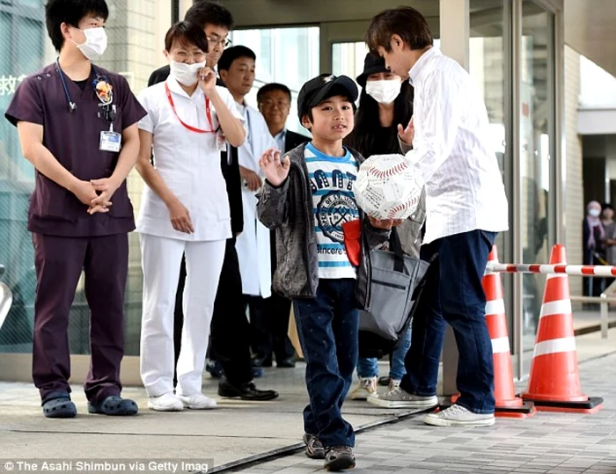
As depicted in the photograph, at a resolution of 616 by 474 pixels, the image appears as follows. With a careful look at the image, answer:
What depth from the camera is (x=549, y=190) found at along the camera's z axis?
1285 centimetres

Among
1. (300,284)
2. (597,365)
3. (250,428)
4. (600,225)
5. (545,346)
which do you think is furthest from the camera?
(600,225)

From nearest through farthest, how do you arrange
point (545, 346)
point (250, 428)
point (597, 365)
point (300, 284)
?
point (300, 284) → point (250, 428) → point (545, 346) → point (597, 365)

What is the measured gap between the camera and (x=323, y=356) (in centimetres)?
675

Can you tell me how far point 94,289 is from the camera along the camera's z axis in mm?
8831

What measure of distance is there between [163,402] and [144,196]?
100 centimetres

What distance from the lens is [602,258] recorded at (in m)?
33.9

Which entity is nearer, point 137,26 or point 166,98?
point 166,98

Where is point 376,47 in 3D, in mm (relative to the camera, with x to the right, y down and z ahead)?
(310, -860, 8565)

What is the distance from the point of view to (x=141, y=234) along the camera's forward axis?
9157 millimetres

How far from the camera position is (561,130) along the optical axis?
43.0 ft

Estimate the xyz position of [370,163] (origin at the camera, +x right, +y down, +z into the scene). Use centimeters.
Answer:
(22, -26, 667)

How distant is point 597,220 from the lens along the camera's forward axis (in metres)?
34.2

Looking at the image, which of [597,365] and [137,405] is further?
[597,365]

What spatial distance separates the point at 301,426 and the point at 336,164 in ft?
5.35

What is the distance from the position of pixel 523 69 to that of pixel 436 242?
3.64 metres

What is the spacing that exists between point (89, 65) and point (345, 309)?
2450mm

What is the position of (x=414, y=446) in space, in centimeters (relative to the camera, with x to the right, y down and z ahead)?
(43, 85, 761)

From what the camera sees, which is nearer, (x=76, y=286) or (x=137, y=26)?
(x=76, y=286)

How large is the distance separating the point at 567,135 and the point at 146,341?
26.5 m

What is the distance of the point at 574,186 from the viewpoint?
36363 millimetres

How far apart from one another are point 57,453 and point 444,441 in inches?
68.3

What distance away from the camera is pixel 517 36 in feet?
38.0
